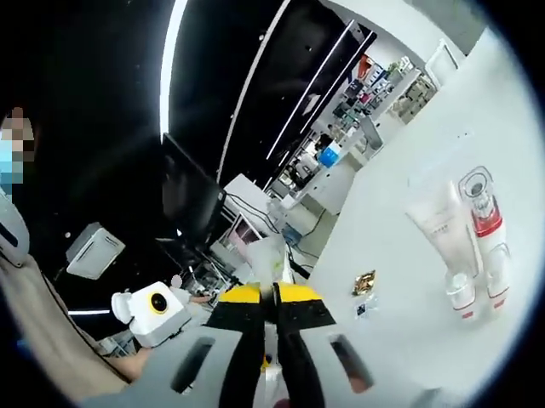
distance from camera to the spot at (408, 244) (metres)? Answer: 0.3 meters or so.
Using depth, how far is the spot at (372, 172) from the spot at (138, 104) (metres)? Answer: Roughly 2.3 meters.
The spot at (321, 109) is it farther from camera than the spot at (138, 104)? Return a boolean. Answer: true
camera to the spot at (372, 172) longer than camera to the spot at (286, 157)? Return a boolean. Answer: false
